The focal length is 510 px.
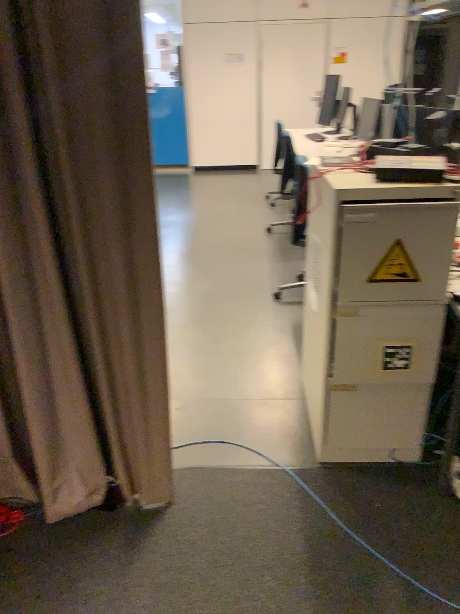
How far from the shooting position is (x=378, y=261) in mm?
1674

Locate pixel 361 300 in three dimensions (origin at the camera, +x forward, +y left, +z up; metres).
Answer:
(1.73, -0.45, 0.00)

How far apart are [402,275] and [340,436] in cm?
72

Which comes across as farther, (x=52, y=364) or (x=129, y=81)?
(x=52, y=364)

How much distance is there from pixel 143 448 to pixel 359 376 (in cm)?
82

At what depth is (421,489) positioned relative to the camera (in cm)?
194

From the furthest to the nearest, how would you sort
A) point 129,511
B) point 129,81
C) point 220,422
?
point 220,422
point 129,511
point 129,81

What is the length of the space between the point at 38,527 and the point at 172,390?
3.04ft

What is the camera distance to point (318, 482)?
1980mm

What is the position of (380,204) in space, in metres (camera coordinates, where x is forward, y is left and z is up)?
(1.60, -0.48, 0.30)

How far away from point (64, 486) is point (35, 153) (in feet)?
3.68

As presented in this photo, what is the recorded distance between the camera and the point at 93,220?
4.75 ft

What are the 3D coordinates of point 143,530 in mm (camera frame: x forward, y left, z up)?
(1784, 299, -804)

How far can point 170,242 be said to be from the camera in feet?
15.8

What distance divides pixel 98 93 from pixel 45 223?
0.40 metres

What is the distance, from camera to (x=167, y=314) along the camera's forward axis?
3385 millimetres

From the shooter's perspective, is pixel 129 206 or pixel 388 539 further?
pixel 388 539

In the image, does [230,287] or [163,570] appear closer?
[163,570]

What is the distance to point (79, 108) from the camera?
1339mm

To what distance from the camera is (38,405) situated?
1.65m

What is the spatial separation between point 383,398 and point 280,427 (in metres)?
0.54

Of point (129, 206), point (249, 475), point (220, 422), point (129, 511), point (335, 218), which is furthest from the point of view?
point (220, 422)

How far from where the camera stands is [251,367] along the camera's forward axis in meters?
2.76
